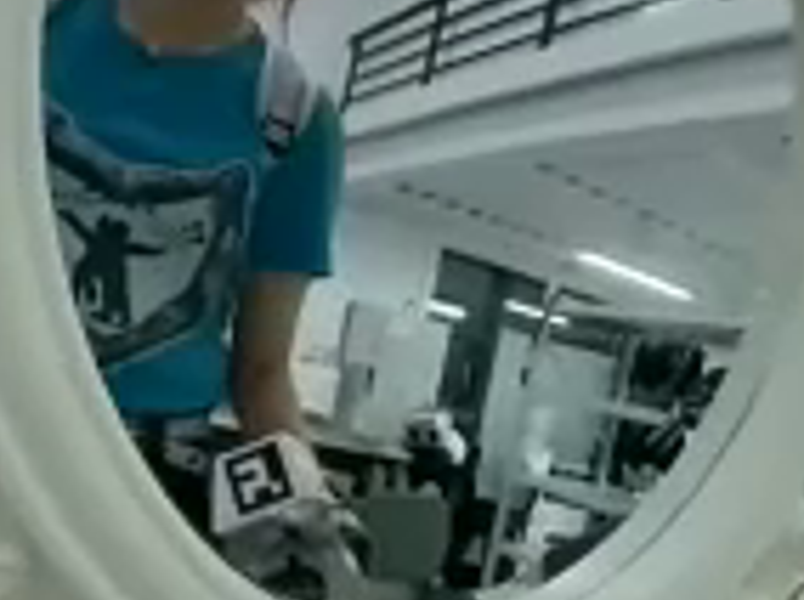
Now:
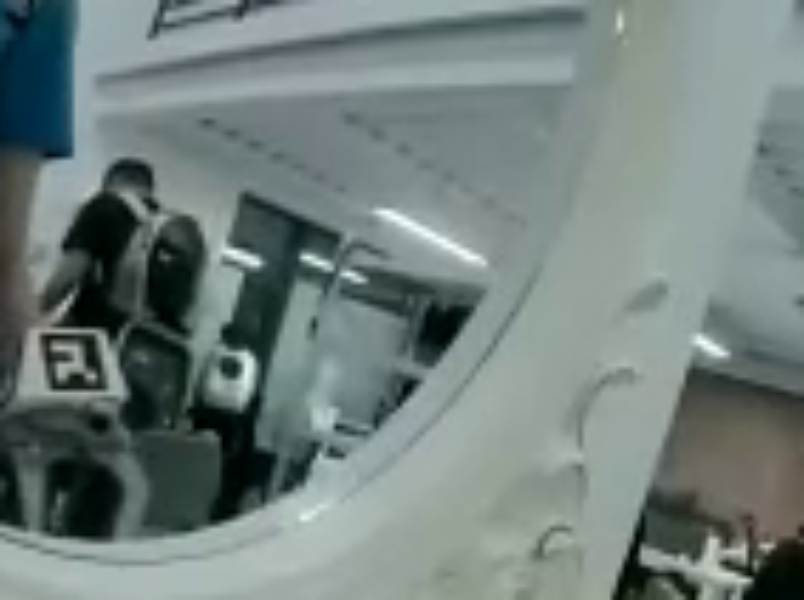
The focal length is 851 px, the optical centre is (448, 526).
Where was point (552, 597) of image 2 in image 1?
out of view
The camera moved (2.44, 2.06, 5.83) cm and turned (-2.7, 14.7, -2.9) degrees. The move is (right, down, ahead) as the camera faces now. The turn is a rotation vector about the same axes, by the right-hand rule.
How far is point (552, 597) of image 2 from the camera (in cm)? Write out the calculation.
In image 1: out of view, so can't triangulate
Estimated depth ≈ 56.7 cm
